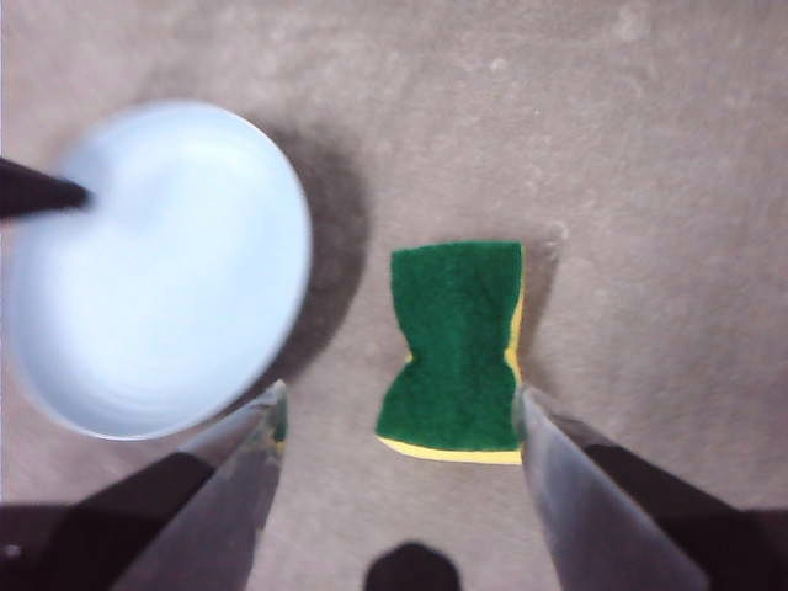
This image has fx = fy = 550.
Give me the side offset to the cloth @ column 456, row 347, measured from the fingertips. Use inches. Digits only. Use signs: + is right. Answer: 1.0
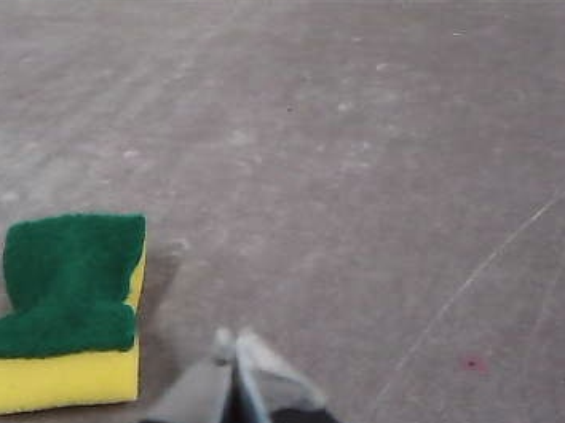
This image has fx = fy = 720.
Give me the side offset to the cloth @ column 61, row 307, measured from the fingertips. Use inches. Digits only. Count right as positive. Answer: -2.8
